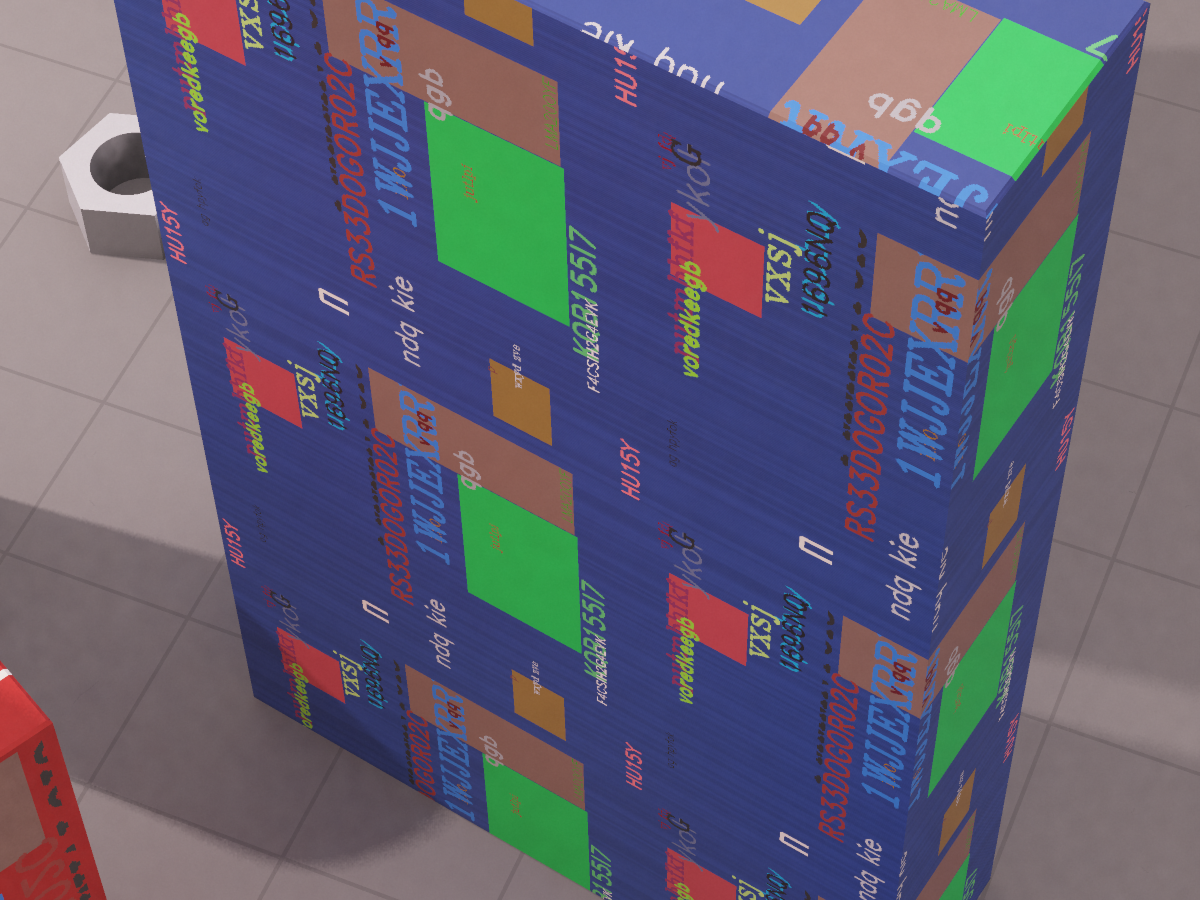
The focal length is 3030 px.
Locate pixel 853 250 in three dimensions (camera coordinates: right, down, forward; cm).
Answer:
(4.4, -3.4, 52.1)

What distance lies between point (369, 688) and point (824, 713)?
0.534ft

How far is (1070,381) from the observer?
60.0 cm

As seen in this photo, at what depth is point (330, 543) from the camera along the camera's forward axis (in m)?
0.719

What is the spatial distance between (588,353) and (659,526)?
0.049 m

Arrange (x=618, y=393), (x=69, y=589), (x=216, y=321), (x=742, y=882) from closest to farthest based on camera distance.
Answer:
1. (x=618, y=393)
2. (x=216, y=321)
3. (x=742, y=882)
4. (x=69, y=589)

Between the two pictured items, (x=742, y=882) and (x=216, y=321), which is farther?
(x=742, y=882)

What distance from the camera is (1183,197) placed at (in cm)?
91.3

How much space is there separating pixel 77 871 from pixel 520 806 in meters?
0.155

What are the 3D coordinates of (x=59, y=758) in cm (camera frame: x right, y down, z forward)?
(-10.8, 6.1, 60.4)

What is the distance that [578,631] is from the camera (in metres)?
0.678

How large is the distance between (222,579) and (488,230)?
277 mm

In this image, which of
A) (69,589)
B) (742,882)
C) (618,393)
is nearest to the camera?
(618,393)

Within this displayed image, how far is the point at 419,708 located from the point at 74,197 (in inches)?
8.90

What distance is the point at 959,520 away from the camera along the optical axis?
0.572 metres

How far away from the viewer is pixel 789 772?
2.193 feet

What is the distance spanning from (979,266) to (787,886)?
9.61 inches

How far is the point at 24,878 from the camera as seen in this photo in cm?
62.5

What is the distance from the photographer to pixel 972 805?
710 millimetres

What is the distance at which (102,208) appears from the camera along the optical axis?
0.889 meters

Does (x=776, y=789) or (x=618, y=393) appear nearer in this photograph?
(x=618, y=393)

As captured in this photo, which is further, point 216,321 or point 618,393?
point 216,321

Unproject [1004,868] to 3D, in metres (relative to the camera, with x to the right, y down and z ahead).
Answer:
(0.104, 0.107, 0.778)
